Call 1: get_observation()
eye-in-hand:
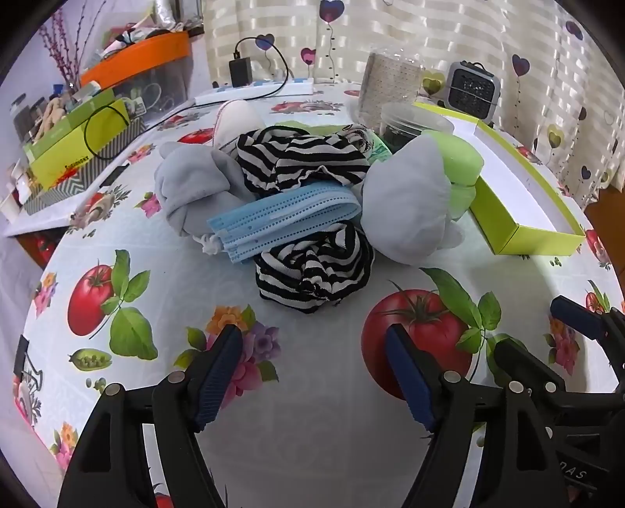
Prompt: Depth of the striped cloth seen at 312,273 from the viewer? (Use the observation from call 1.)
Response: 11.8 cm.

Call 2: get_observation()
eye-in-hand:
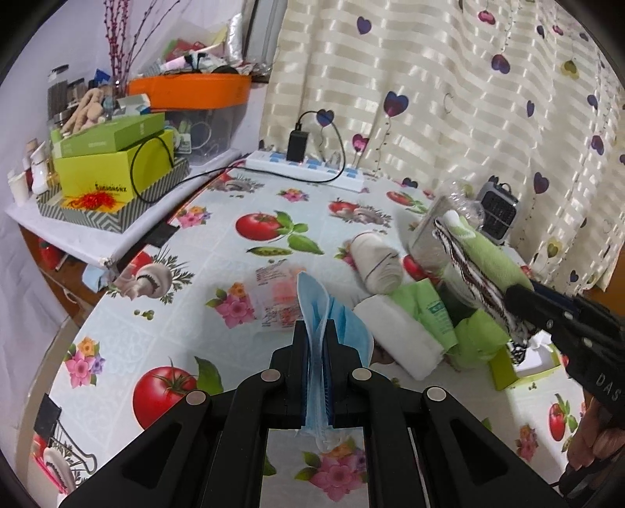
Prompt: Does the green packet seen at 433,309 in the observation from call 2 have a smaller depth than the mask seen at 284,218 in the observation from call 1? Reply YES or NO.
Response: NO.

